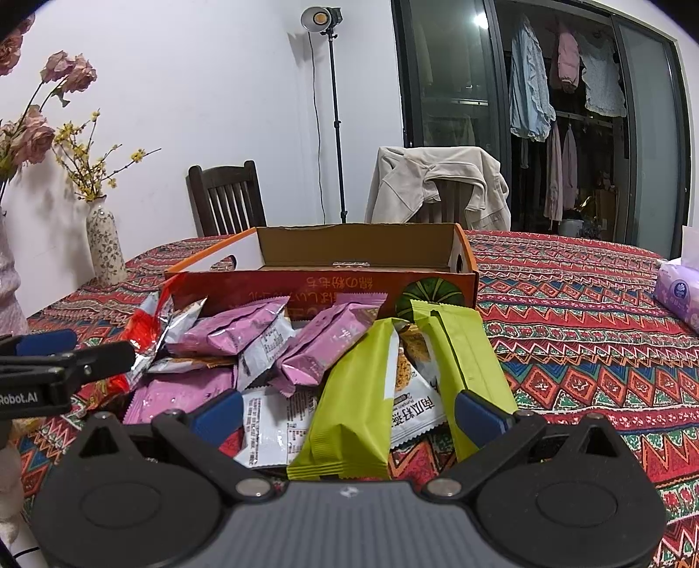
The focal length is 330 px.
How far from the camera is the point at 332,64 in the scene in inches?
59.30

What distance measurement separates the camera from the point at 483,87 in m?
1.581

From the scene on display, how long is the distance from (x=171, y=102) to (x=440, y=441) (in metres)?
1.135

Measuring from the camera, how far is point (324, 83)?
1.566 m

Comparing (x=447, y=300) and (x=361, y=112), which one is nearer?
(x=447, y=300)

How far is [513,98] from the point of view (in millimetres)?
1903

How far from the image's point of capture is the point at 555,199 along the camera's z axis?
253.5cm

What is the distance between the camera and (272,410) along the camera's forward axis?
21.2cm

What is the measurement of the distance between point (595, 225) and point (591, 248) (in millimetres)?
3427

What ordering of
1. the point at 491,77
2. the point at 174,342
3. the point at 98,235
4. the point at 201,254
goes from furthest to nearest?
the point at 491,77, the point at 98,235, the point at 201,254, the point at 174,342

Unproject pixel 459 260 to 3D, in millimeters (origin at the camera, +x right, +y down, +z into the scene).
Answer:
(134, -68, 382)

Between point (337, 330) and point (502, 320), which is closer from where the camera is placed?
point (337, 330)

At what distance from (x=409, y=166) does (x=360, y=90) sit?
36.12 inches

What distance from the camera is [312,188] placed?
178.4 centimetres

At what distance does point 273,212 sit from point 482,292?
1.271 meters

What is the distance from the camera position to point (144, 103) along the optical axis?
0.650 m

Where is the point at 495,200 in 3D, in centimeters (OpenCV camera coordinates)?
(55.2, -44.0, 109.8)

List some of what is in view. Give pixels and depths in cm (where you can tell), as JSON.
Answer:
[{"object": "tissue pack", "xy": [682, 297]}, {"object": "orange box", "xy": [341, 284], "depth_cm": 27.5}]
